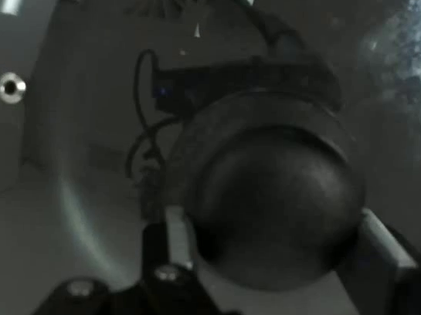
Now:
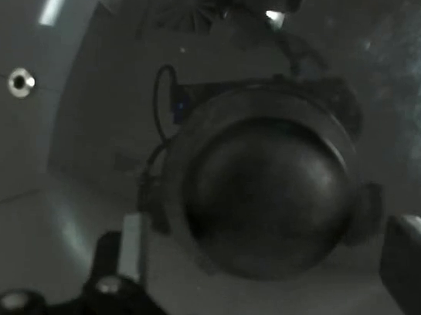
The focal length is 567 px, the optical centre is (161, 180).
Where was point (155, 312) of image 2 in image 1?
on the gripper
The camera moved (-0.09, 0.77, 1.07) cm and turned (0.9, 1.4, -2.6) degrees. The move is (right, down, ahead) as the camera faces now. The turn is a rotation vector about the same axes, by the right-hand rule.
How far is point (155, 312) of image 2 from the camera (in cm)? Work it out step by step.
Match in image 1: it moves with the camera, so can't triangulate
Estimated depth ~ 11.1 cm
